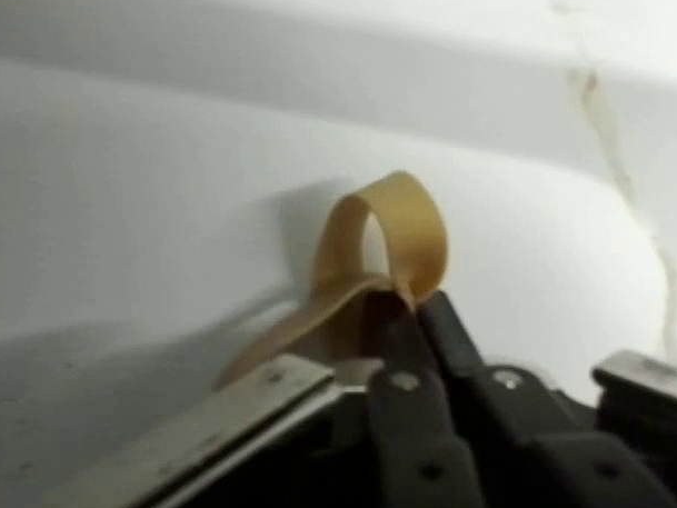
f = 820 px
Question: distance camera the point at (395, 269)
Give it in centimetres.
Answer: It's 16.3 cm away.

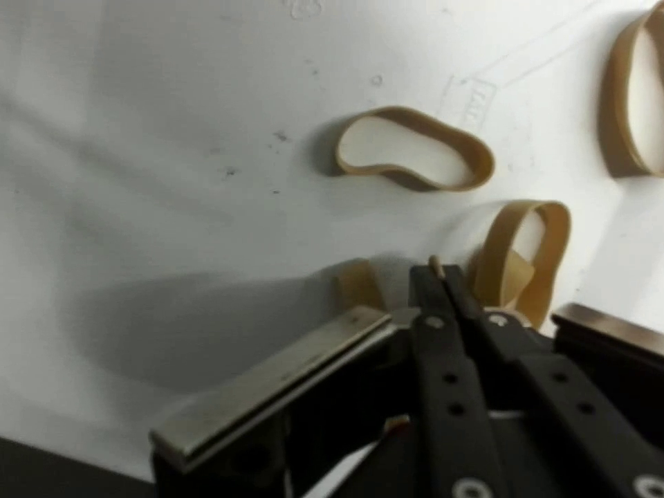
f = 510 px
Question: distance camera the point at (322, 356)
Give it in centimetres.
Answer: It's 11.0 cm away.

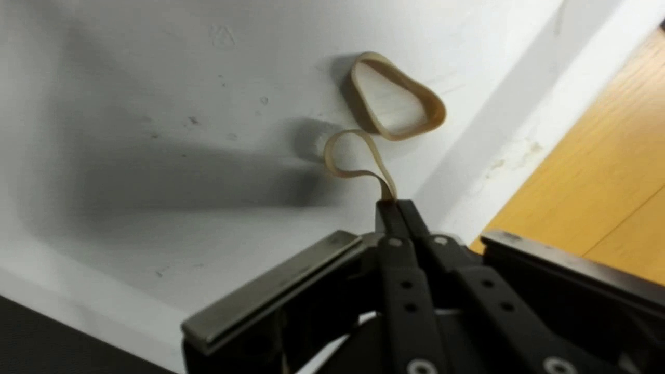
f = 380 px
Question: distance camera the point at (333, 161)
Give it in centimetres.
Answer: It's 19.9 cm away.

